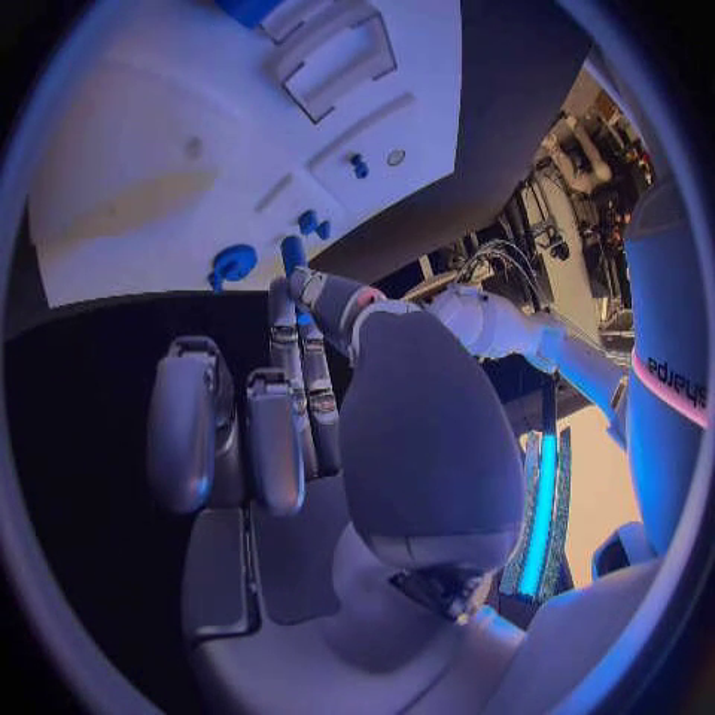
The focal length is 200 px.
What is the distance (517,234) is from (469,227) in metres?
0.15

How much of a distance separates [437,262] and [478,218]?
3.509ft

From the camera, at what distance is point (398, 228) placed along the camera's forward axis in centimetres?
37.3

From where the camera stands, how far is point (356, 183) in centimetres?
20.3

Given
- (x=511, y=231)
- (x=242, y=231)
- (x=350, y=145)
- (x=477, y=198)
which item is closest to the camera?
(x=350, y=145)

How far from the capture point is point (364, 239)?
0.37 m

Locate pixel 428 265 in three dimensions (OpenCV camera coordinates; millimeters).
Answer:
(564, -540, 1373)

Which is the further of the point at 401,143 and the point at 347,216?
the point at 347,216

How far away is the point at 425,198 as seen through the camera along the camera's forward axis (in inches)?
11.54

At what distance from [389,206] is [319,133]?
0.593ft

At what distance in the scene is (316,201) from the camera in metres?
0.21

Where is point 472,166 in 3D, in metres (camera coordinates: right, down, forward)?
(0.191, -0.241, 0.229)

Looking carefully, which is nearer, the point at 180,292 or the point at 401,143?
the point at 401,143

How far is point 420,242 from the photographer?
497mm

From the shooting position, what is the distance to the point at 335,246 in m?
0.35

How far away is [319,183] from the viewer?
0.18m

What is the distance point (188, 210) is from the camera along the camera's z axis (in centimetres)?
12.7

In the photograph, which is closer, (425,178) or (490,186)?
(425,178)

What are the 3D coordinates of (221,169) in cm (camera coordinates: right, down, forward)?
(-10.6, -12.1, 11.4)

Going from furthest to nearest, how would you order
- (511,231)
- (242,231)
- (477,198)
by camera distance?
(511,231) > (477,198) > (242,231)

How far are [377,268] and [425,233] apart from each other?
0.18 m

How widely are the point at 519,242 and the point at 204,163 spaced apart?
72.8 centimetres

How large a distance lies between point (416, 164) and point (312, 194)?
0.14m
